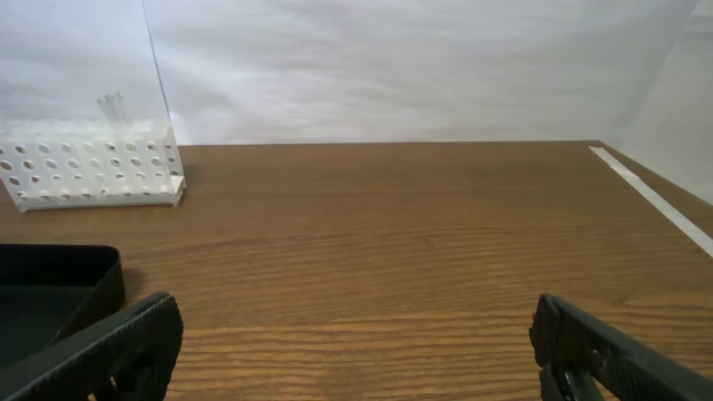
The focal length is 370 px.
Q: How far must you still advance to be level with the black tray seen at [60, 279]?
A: 17.6 cm along the approach axis.
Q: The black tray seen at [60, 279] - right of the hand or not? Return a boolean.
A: false
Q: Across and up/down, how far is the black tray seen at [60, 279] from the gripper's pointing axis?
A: Go 26.8 cm left and 13.9 cm down.
